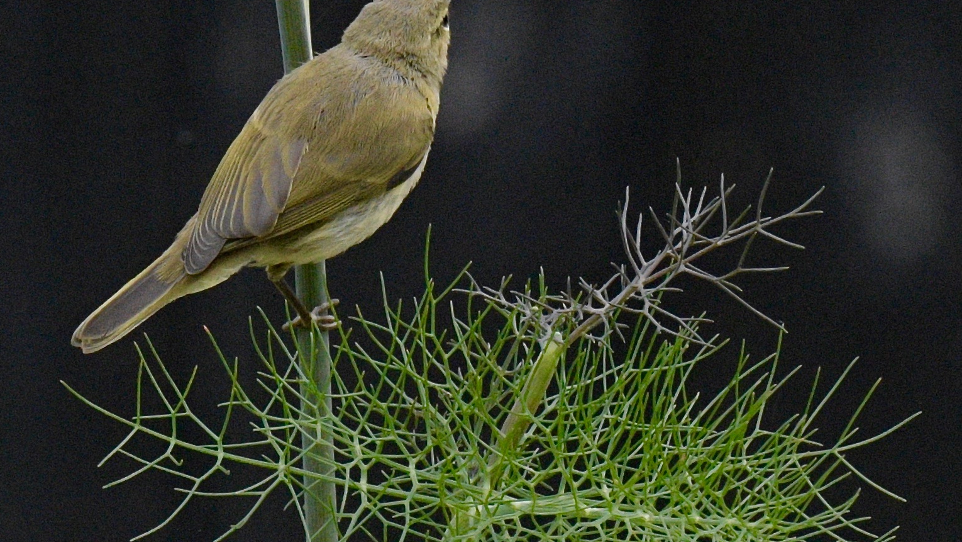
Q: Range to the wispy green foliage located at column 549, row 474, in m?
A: 0.384 m
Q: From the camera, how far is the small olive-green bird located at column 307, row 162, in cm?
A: 40.1 cm
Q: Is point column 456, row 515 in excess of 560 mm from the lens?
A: nope
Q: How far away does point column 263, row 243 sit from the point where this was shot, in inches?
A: 15.6 in
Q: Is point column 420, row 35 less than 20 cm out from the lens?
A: nope
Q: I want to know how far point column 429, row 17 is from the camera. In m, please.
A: 0.427 m
